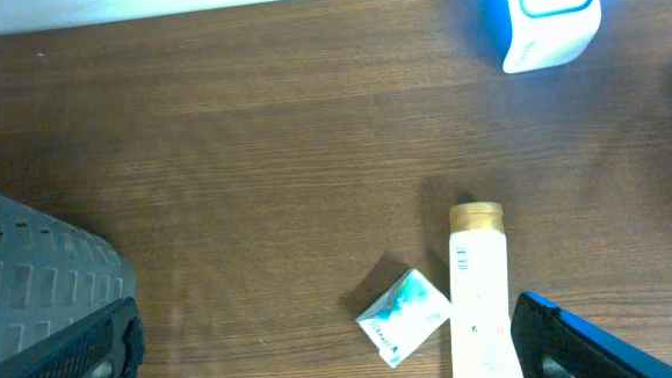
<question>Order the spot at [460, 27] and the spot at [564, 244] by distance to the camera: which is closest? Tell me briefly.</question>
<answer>I'd say the spot at [564, 244].</answer>
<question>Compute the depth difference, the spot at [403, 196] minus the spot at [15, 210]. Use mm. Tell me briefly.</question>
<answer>Estimated 160 mm.</answer>
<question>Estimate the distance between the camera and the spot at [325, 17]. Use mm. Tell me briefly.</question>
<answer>I'd say 468 mm.</answer>
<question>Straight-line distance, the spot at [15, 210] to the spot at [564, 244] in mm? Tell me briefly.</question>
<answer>The distance is about 462 mm.</answer>
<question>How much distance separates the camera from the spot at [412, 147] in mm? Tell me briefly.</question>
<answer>Roughly 416 mm from the viewpoint.</answer>
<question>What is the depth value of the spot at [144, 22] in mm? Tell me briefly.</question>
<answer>It's about 481 mm away.</answer>
